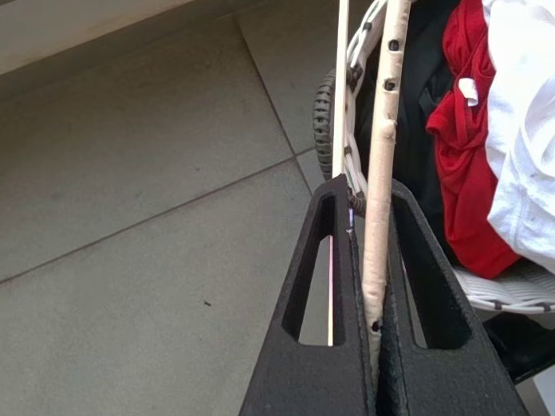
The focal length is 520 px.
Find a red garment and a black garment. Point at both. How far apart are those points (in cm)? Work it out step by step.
Red garment: at (457, 124), depth ≈ 45.0 cm
Black garment: at (428, 80), depth ≈ 47.1 cm
Offset in the image plane ≈ 4.7 cm
Depth offset = 47.1 - 45.0 = 2.1 cm
Straight-line distance = sqrt(offset in the image plane^2 + depth offset^2) = sqrt(4.7^2 + 2.1^2) = 5.1 cm
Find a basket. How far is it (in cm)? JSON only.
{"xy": [527, 292], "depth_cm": 48.1}
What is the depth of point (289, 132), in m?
0.77
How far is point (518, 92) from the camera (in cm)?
38.6
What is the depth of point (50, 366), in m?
0.73
